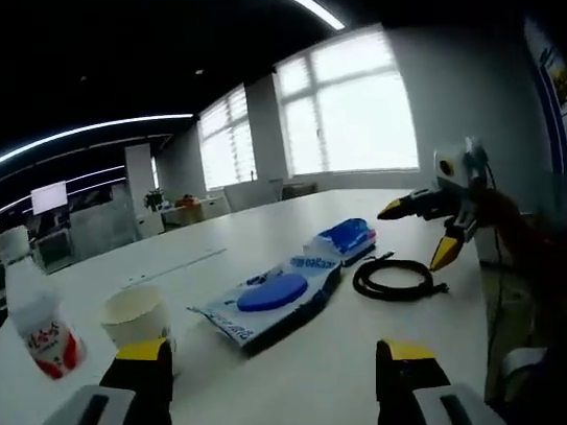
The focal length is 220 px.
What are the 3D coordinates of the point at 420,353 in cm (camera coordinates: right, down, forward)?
(6.1, 5.9, 6.8)

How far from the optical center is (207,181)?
15.471 ft

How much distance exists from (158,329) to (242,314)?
0.387ft

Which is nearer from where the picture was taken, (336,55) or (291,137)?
(336,55)

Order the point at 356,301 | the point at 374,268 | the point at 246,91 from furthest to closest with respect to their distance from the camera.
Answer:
the point at 246,91, the point at 374,268, the point at 356,301

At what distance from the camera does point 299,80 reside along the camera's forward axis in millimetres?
2683

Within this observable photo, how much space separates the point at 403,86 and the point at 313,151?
144.2 centimetres

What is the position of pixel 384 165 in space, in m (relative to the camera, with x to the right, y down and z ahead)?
(1.103, -0.541, 2.221)

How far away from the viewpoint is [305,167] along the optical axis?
295.7cm

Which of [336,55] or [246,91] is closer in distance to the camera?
[336,55]

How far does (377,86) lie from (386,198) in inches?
66.17

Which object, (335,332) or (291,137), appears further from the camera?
(291,137)

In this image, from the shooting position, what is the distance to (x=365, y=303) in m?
0.251

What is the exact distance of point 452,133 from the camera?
1.604 metres

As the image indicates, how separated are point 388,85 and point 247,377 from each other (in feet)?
8.702

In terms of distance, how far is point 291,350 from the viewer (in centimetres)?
18.8

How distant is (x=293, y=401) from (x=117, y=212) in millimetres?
1415

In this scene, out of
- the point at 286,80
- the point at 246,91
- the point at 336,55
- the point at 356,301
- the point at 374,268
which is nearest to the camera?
the point at 356,301

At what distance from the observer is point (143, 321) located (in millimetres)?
131

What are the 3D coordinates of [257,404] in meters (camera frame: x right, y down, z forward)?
(-0.021, 0.149, 0.124)

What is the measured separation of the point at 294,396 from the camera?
5.15 inches

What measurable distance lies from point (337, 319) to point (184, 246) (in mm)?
564

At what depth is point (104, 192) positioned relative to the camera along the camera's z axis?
4470mm
